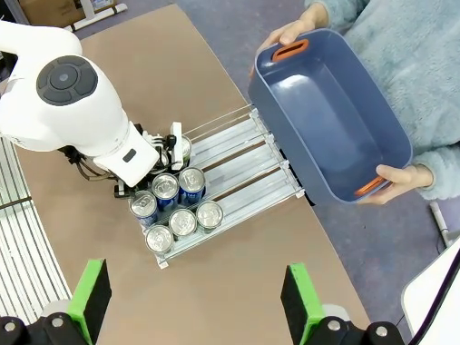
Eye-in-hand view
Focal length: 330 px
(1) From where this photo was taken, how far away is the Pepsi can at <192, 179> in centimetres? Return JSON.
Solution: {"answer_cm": 62.0}
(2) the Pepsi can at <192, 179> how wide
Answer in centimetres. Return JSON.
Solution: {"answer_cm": 4.6}
